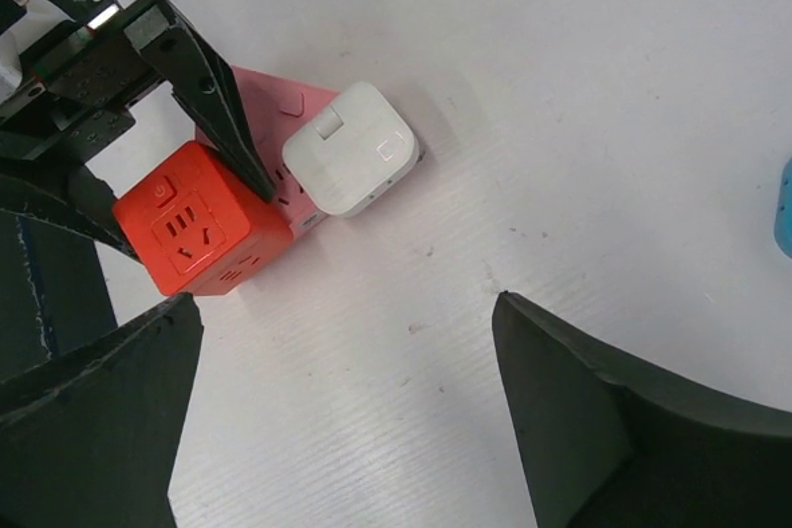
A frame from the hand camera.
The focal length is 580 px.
1. Suppose the image is mirrored across its vertical midline. Is the red cube socket then right or left of centre?
right
2. When passing the white plug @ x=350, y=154 over to the red cube socket, does the object travel leftward in the photo?
yes
